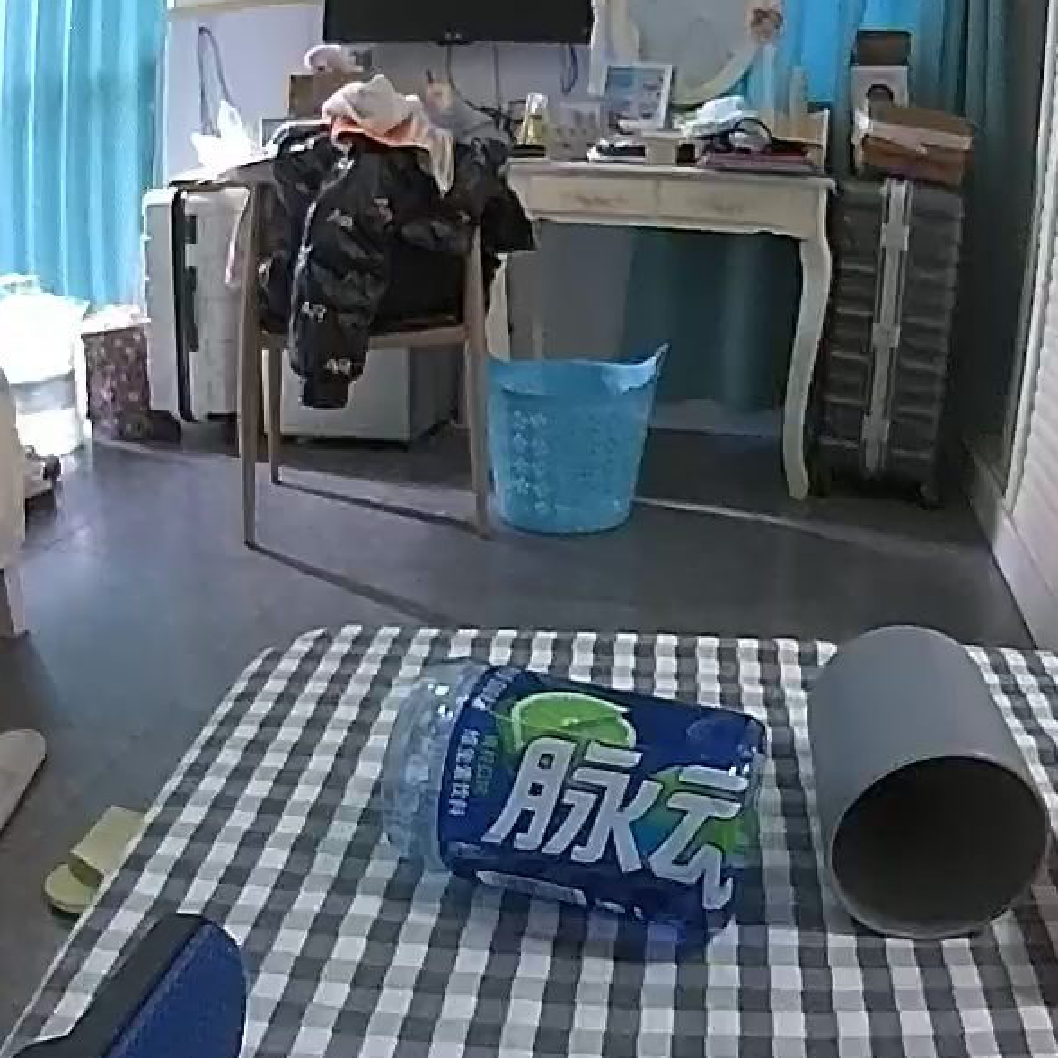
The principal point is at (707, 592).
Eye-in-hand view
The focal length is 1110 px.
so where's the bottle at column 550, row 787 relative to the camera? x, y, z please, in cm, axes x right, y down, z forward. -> [-3.6, 4.8, 31.9]
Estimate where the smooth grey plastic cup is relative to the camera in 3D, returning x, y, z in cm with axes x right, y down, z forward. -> [8.9, 6.4, 37.9]
